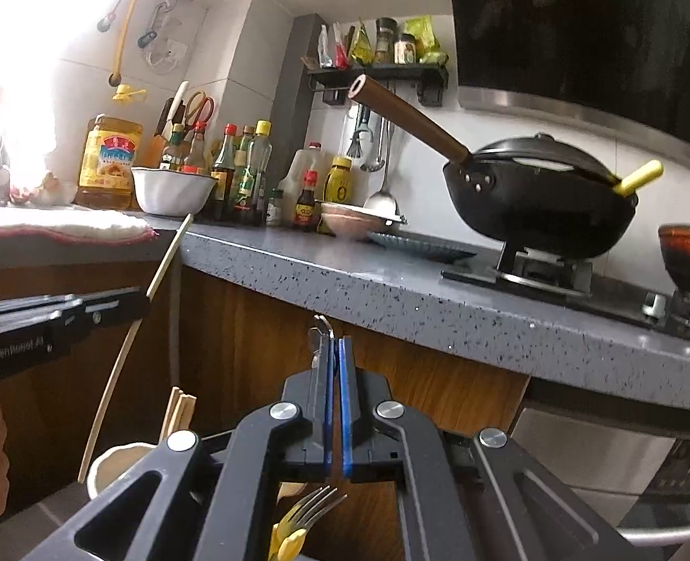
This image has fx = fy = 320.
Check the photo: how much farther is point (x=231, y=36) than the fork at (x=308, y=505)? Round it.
Approx. 55 centimeters

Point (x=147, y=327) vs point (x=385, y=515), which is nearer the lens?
Point (x=385, y=515)

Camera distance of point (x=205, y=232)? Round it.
Approx. 42 centimeters

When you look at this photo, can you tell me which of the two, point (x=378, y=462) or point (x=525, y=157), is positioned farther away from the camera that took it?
Point (x=525, y=157)

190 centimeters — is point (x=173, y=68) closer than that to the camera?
Yes

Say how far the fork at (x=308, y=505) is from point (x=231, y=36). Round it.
Approx. 107 centimeters

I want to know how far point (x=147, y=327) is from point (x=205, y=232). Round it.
Approx. 17 centimeters

